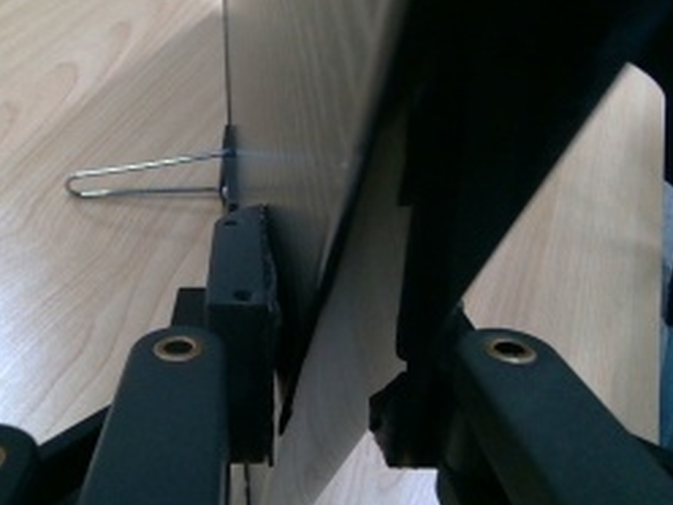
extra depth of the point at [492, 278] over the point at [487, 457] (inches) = 10.3
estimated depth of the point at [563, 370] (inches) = 3.0
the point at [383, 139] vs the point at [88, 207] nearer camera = point at [383, 139]
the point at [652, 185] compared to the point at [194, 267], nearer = point at [194, 267]
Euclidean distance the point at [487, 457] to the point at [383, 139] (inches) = 1.6
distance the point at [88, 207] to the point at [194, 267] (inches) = 2.1
